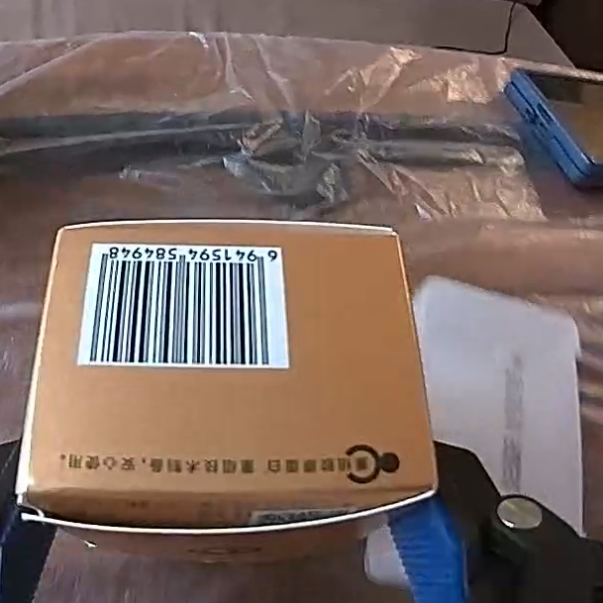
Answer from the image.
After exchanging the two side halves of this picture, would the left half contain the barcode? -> no
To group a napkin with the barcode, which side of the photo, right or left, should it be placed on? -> left
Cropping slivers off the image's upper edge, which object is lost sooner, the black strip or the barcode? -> the black strip
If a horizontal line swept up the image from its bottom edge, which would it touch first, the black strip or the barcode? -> the barcode
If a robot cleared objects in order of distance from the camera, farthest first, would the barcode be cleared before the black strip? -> no
